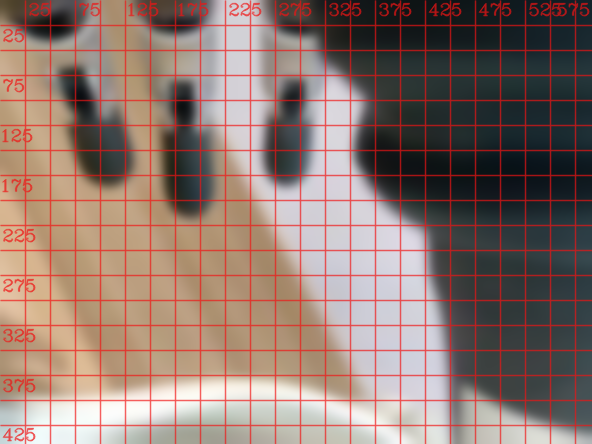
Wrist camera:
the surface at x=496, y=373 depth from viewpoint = 6.3 centimeters
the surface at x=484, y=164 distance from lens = 5.4 centimeters
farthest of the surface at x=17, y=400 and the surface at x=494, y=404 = the surface at x=17, y=400
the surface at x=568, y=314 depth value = 5.6 centimeters
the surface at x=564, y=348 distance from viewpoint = 5.8 centimeters
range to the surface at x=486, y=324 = 6.1 centimeters
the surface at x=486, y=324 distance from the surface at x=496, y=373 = 0.6 centimeters
